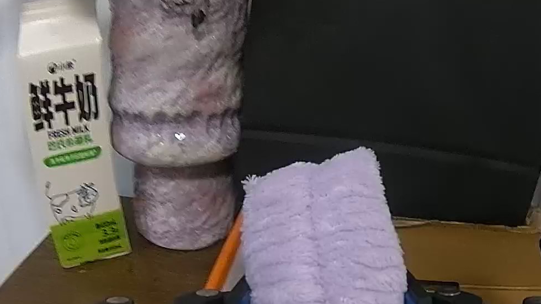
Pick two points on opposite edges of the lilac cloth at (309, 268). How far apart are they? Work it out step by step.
Physical size ≈ 4.8 cm
Edge pixels: (245, 271), (404, 266)
Apparent size = √((404 − 245)² + (271 − 266)²) = 159 px
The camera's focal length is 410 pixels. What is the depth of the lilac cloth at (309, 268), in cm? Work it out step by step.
Distance from the camera = focal length × physical size ÷ apparent size = 410 × 4.8 ÷ 159 = 12.4 cm
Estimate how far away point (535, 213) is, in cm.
35.7
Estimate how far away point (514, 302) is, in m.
0.344
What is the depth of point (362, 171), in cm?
14.1
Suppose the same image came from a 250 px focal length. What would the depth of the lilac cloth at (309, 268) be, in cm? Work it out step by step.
Distance from the camera = focal length × physical size ÷ apparent size = 250 × 4.8 ÷ 159 = 7.5 cm
